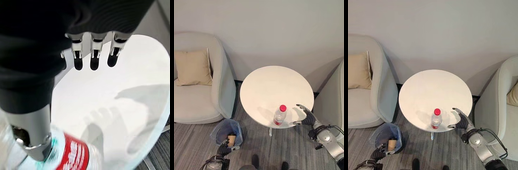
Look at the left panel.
What's the range from the camera to the spot at <60, 152>?
a. 6.3 centimetres b. 12.3 centimetres
b.
So how far away from us is the spot at <144, 118> in this picture?
a. 35.1 centimetres b. 19.5 centimetres
b.
Estimate the real-world distance between the spot at <84, 126> and the spot at <165, 108>.
a. 16.1 centimetres b. 33.1 centimetres c. 23.1 centimetres
a.
Camera distance of the spot at <158, 126>?
a. 17.7 centimetres b. 11.9 centimetres
a.
